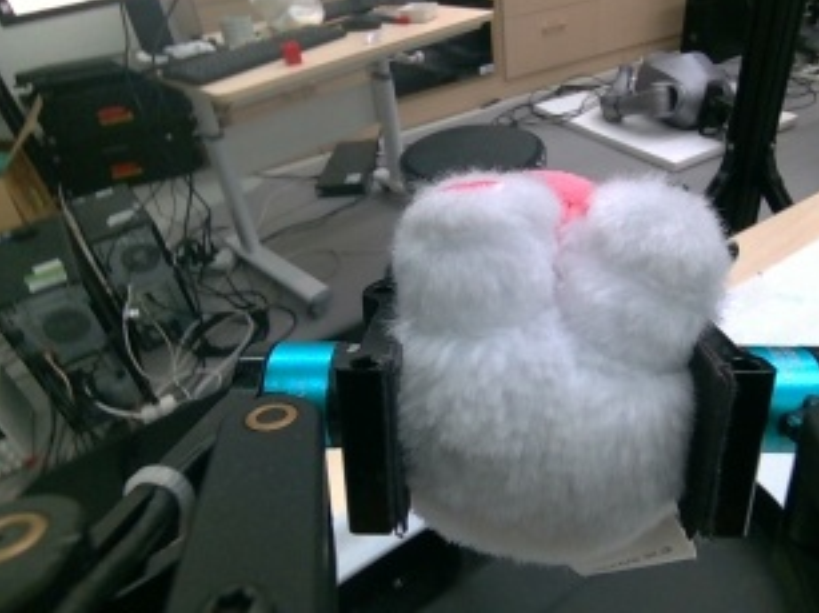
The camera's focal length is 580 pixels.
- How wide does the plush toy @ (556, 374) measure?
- I'd estimate 4.1 centimeters.
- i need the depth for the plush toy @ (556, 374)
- Roughly 7.7 centimeters from the viewpoint.
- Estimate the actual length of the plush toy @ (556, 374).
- It's about 5.8 centimeters long.
